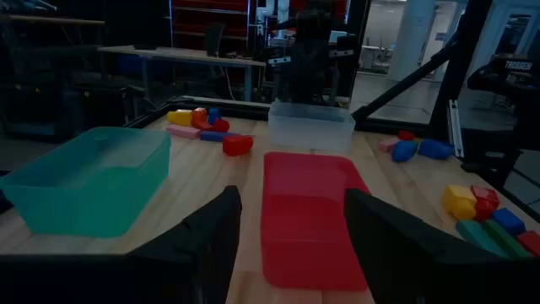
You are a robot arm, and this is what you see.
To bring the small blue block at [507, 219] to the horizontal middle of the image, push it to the left.
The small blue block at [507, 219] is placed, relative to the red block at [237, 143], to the right in this shot.
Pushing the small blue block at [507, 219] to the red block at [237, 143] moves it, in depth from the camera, farther
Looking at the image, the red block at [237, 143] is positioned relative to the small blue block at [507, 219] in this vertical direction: up.
